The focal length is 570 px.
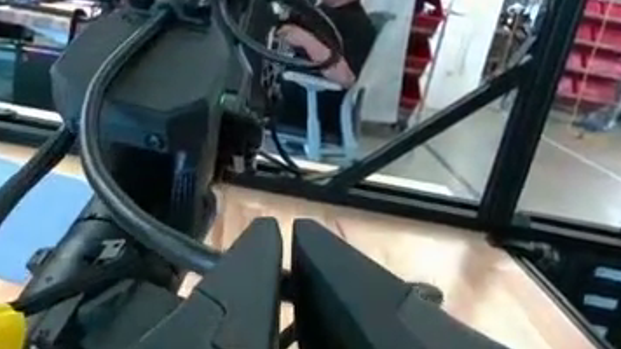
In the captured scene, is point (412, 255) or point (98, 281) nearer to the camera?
point (98, 281)

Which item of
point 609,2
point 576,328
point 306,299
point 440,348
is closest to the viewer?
point 440,348

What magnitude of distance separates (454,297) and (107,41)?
0.498 m

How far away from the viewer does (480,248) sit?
0.765 meters

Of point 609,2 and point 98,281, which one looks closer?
point 98,281

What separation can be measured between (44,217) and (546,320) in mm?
524

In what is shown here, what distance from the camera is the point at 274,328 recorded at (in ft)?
0.212

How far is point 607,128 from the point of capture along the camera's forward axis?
16.541 feet

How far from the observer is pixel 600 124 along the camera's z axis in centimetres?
499.5

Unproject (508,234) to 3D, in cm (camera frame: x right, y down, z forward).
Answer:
(26.1, 8.0, 81.1)

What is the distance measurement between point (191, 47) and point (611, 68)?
5256 millimetres

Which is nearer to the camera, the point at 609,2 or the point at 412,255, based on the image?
the point at 412,255

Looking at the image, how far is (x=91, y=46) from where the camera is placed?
20.1 cm

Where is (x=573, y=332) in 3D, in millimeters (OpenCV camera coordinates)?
(254, 154, 606)

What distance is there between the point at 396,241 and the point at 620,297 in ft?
1.143

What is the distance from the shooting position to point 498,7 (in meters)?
4.047

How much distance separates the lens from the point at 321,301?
3.23 inches

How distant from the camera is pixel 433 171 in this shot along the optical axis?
3.436 metres

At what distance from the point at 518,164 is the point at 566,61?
0.140 meters

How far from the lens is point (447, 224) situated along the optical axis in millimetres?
820

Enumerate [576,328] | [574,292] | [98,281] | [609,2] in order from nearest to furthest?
[98,281] < [576,328] < [574,292] < [609,2]

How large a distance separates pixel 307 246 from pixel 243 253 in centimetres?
1.1

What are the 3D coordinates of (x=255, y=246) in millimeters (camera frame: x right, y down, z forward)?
(-9, 11, 89)
